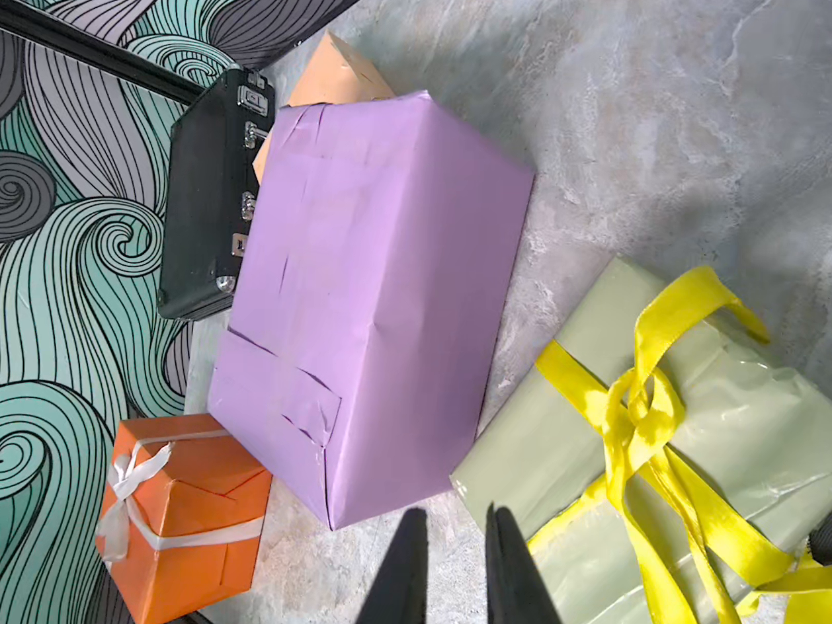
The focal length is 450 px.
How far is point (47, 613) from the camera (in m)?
0.594
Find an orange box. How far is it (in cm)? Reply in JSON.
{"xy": [206, 492], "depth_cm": 45.5}
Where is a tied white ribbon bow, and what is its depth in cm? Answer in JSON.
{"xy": [127, 473], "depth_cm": 48.1}
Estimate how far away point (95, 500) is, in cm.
64.4
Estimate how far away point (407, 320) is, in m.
0.279
